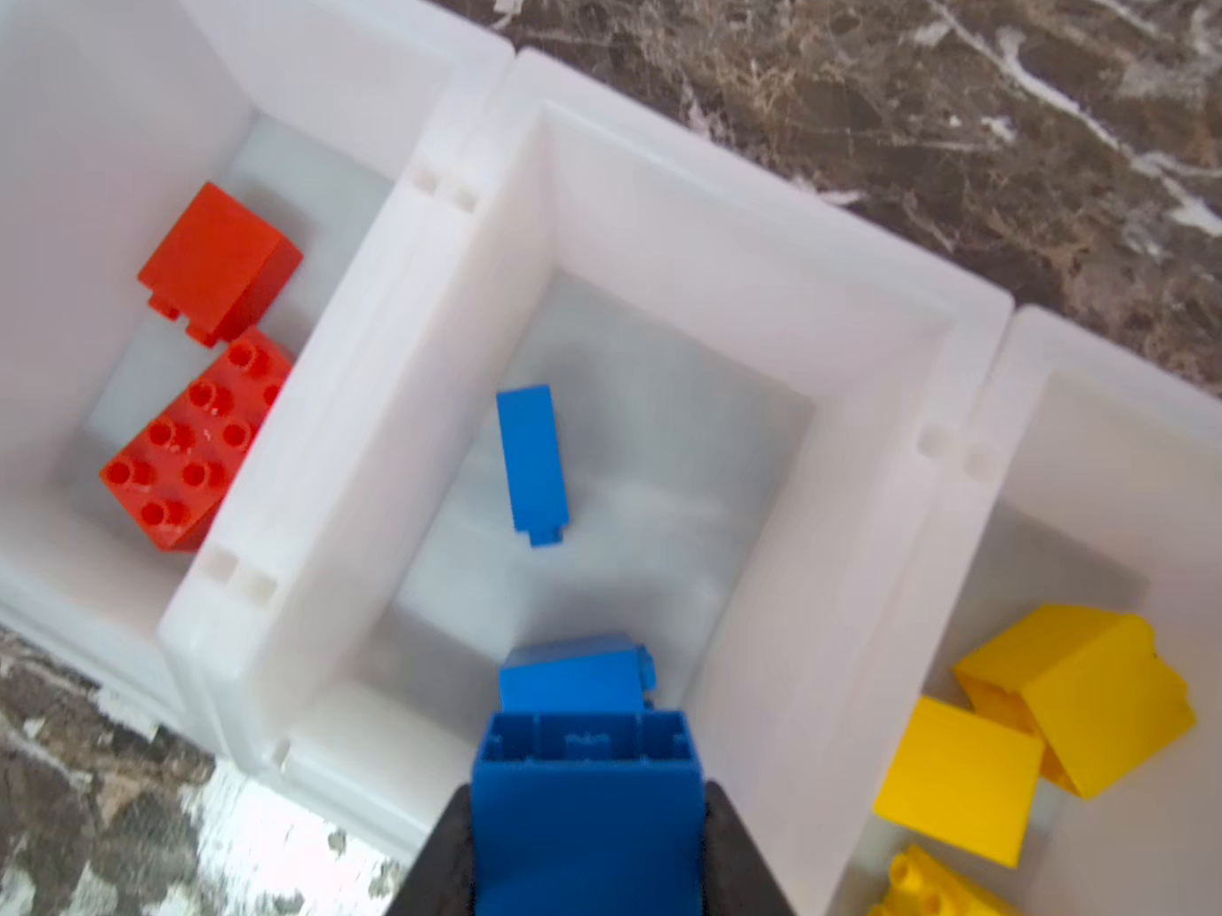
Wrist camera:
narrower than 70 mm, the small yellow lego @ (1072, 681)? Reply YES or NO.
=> YES
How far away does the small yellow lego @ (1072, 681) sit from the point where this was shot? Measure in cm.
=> About 16.3 cm.
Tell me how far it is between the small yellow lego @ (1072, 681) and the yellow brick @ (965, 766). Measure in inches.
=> About 1.5 in apart.
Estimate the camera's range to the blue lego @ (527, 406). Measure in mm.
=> Around 170 mm.
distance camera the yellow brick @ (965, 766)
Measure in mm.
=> About 159 mm from the camera.
